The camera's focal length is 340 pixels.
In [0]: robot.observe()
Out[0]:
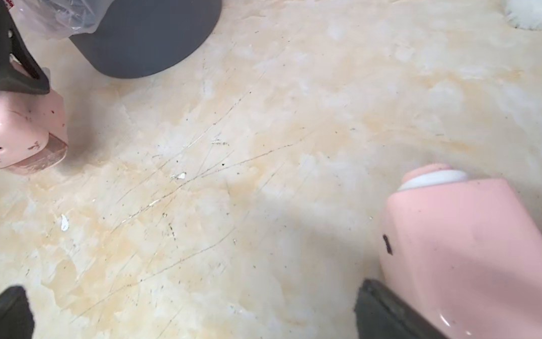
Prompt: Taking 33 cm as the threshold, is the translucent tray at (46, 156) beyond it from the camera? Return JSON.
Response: {"estimate": false}

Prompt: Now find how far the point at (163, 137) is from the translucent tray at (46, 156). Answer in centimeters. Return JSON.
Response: {"estimate_cm": 10.9}

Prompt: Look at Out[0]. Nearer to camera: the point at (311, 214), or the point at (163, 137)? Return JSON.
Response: {"estimate": "point at (311, 214)"}

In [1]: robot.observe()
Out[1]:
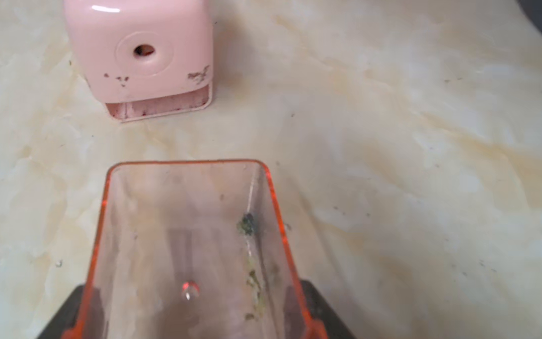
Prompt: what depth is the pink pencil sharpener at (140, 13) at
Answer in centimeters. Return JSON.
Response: {"estimate_cm": 10.4}

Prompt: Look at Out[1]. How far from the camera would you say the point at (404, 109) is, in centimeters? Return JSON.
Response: {"estimate_cm": 19.6}

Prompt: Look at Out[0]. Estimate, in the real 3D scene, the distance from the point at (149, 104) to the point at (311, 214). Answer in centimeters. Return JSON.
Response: {"estimate_cm": 19.8}

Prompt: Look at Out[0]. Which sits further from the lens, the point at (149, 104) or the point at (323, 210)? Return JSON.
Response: {"estimate": "point at (149, 104)"}

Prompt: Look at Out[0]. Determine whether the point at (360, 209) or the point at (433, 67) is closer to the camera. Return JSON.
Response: {"estimate": "point at (360, 209)"}

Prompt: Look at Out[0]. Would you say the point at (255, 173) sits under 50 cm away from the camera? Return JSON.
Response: {"estimate": true}

